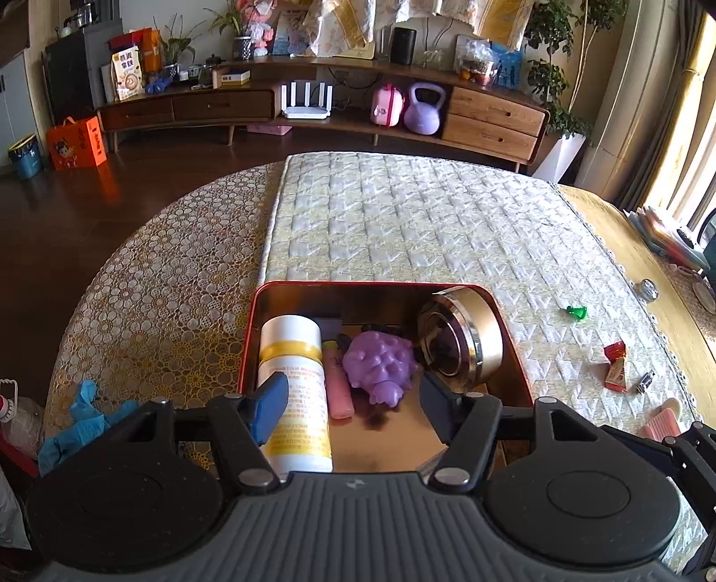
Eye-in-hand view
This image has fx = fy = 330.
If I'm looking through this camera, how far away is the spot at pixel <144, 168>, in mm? 1423 mm
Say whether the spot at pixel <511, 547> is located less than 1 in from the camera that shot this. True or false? False
